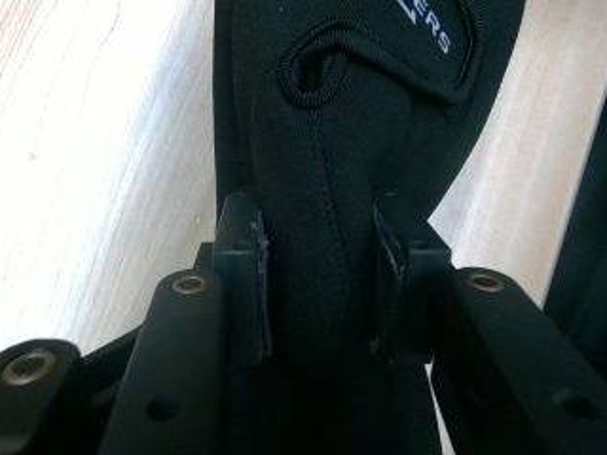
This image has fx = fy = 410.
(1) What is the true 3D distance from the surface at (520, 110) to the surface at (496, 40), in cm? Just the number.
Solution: 11.0
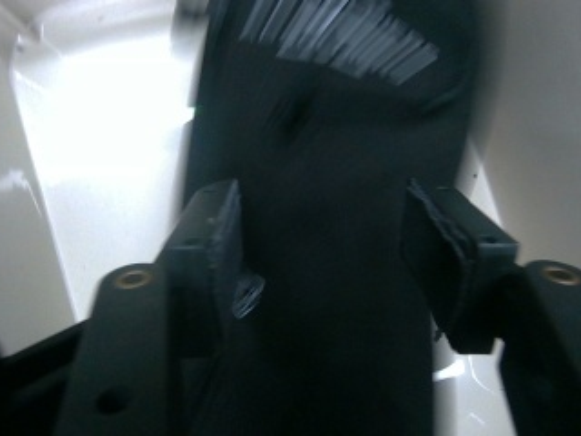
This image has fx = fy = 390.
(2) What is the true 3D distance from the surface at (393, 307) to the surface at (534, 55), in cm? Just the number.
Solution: 13.7
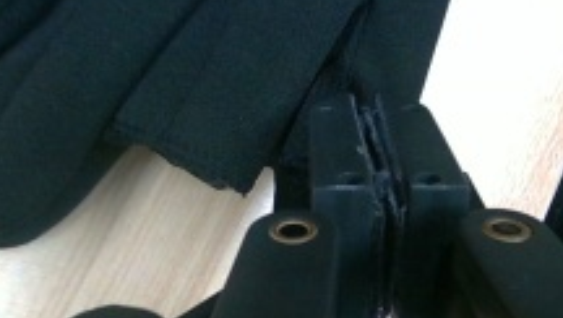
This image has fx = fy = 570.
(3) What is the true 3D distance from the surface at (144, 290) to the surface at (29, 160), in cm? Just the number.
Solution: 4.1
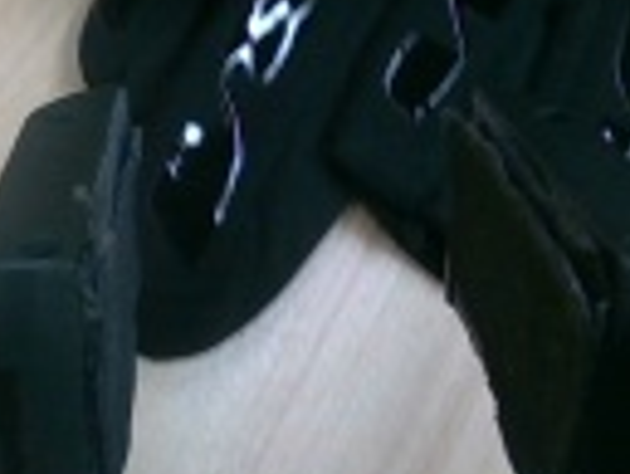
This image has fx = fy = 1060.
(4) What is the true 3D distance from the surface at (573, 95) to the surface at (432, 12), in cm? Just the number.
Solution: 2.7
